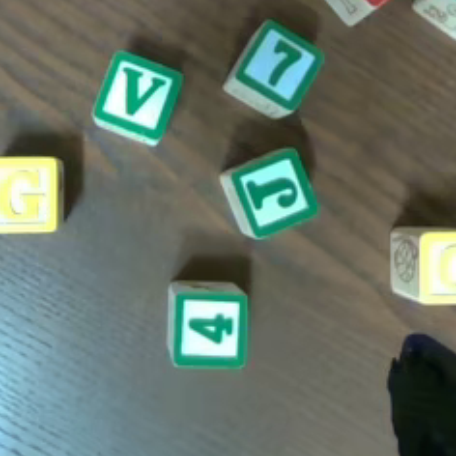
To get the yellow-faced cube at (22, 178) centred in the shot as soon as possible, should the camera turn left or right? Left
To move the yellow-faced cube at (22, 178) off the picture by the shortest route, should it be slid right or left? Left
